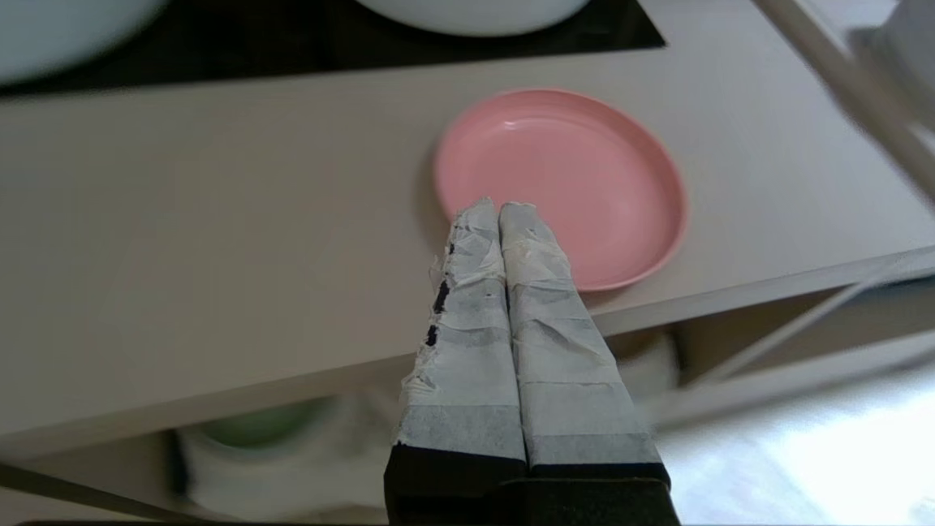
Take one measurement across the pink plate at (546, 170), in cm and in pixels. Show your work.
Actual size ≈ 19.8 cm
Endpoints: (455, 121), (678, 243)
Size in pixels = √((678 − 455)² + (243 − 121)²) = 254 px
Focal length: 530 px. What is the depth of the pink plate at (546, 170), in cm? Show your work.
Distance from the camera = focal length × actual size / size in pixels = 530 × 19.8 / 254 = 41.3 cm
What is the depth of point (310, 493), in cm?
76.8
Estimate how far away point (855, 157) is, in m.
0.507
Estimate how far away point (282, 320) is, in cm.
35.1
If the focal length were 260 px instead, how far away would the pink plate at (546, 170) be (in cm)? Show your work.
Distance from the camera = focal length × actual size / size in pixels = 260 × 19.8 / 254 = 20.3 cm
